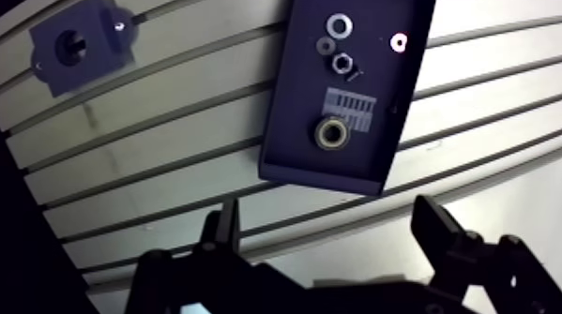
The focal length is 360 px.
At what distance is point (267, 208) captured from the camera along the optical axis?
15.00 inches

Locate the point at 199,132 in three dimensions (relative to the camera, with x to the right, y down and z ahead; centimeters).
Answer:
(-7.9, -2.4, 34.5)

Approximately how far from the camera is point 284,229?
1.294 ft

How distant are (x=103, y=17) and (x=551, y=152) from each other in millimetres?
548

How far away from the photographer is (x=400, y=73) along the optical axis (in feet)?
1.077

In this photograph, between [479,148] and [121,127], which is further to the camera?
[479,148]

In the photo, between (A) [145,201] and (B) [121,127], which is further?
(A) [145,201]

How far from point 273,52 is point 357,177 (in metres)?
0.151

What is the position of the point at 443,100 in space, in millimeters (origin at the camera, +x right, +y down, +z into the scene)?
(172, -60, 350)

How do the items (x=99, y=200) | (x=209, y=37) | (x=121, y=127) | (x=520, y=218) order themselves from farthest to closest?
(x=520, y=218)
(x=99, y=200)
(x=121, y=127)
(x=209, y=37)

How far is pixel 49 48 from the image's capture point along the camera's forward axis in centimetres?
27.5

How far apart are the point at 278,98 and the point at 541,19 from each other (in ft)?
1.107

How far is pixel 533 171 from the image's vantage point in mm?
381

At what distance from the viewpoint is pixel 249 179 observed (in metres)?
0.367

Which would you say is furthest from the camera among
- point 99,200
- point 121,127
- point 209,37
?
point 99,200

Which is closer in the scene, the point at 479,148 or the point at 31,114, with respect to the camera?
the point at 31,114

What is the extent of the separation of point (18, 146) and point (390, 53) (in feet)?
1.350

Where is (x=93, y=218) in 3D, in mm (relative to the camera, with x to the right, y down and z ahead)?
(-216, 71, 371)

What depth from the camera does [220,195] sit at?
377 mm

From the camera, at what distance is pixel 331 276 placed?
1.362ft

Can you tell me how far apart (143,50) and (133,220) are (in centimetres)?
19.3

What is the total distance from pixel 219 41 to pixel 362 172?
193mm

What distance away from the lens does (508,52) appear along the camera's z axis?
0.334 m
